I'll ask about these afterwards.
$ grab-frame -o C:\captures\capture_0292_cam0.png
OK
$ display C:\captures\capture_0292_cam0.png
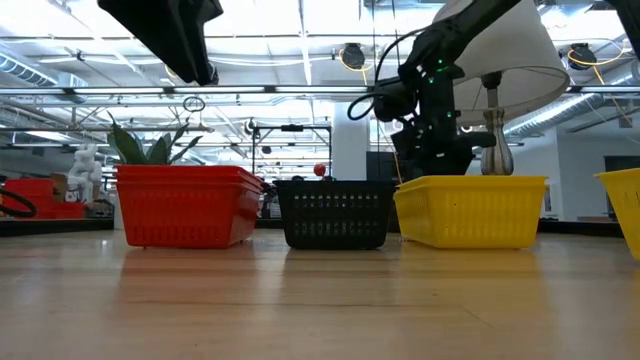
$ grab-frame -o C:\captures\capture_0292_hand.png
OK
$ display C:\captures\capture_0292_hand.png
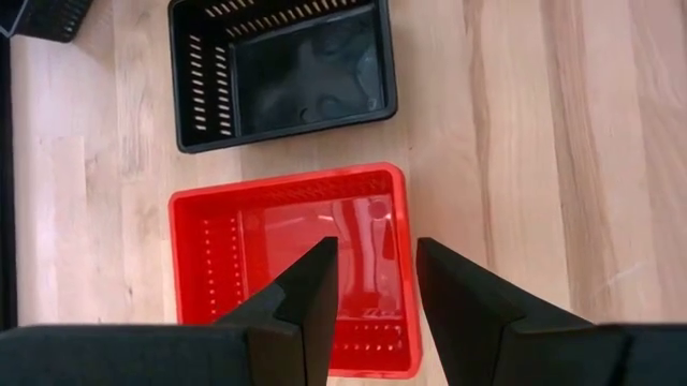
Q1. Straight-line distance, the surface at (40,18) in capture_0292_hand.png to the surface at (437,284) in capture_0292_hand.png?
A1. Somewhere around 43.3 cm.

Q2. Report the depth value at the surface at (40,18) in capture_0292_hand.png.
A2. 32.3 cm, roughly.

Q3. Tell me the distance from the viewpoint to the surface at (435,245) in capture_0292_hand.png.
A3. It's 10.0 cm away.

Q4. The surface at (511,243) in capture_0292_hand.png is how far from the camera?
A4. It's about 22.6 cm away.

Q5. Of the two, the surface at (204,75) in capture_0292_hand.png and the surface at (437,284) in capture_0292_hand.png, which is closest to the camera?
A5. I'd say the surface at (437,284) in capture_0292_hand.png.

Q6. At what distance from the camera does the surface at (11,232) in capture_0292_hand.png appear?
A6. Approximately 37.9 cm.

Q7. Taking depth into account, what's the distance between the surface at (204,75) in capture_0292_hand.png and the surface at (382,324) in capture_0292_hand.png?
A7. Close to 22.4 cm.

